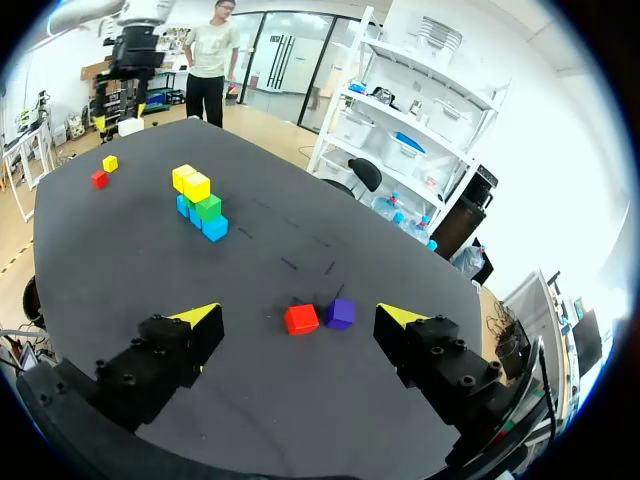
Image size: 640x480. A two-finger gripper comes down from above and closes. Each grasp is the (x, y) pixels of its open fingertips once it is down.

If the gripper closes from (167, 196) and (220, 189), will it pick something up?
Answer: Yes

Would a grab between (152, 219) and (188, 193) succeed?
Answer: No

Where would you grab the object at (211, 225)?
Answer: [[172, 200], [221, 191]]

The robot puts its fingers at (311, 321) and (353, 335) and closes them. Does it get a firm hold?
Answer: No

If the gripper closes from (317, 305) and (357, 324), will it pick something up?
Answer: Yes

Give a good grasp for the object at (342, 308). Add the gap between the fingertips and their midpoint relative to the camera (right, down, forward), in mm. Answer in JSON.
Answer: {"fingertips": [[325, 298], [349, 336]], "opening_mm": 65, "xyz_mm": [44, 118, 275]}

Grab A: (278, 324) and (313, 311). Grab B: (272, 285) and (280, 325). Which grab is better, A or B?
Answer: A

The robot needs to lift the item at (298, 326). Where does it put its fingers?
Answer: [[295, 303], [305, 343]]

